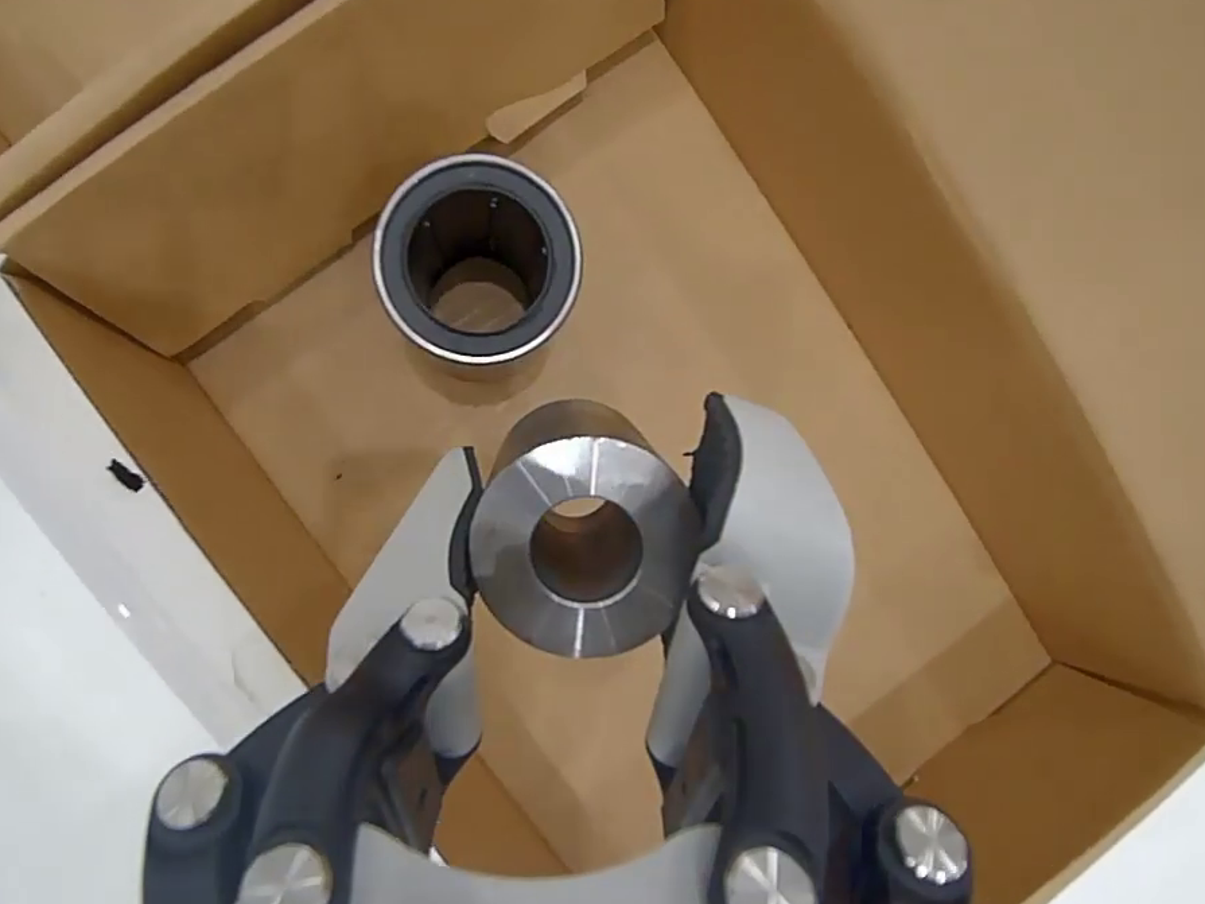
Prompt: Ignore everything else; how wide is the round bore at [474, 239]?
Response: 5.1cm.

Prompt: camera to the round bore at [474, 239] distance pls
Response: 19.1cm.

